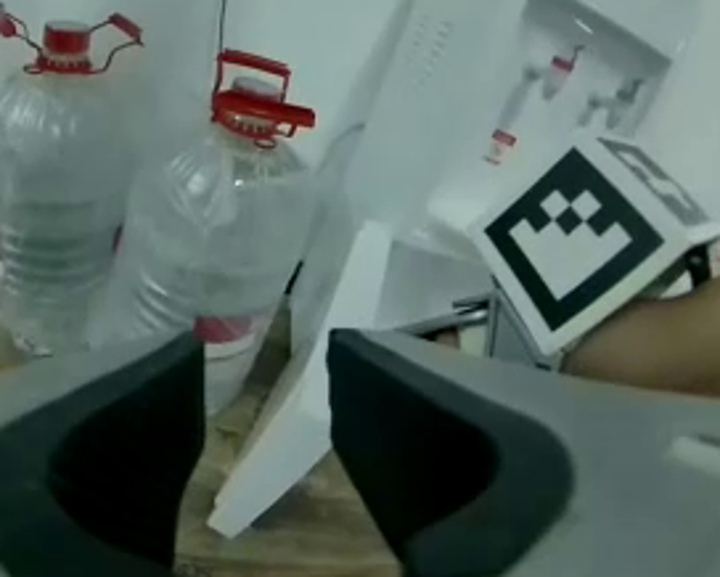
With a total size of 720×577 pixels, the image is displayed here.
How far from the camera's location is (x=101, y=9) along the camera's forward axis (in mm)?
433

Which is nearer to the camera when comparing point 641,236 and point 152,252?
point 641,236

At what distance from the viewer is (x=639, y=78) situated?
39.7 centimetres

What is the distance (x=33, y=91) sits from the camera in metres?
0.333

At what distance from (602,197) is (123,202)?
0.535 metres

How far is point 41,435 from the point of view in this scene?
0.059 meters

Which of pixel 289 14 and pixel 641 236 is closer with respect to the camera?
pixel 641 236

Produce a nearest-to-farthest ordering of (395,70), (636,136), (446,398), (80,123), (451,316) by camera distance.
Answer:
(446,398) → (451,316) → (80,123) → (636,136) → (395,70)

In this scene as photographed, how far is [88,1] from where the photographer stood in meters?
0.418

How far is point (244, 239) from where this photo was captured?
442 mm

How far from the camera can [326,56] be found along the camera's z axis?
1.892ft

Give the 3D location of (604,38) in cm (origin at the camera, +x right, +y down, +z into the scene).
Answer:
(30.8, -26.5, 38.7)

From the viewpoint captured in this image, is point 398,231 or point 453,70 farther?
point 398,231

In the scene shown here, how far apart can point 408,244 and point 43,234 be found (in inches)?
19.25

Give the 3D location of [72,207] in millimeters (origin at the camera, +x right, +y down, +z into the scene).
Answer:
(-364, -81, 423)

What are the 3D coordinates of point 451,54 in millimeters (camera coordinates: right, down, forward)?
(124, -276, 433)

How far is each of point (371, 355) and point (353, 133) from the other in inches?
25.58

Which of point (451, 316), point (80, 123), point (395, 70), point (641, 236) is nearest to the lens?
point (641, 236)

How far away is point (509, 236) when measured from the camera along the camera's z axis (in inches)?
6.57

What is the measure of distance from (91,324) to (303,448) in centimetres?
43.0

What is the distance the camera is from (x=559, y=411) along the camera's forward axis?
0.082 m

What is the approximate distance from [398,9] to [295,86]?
219 mm

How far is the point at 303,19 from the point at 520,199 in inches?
21.49
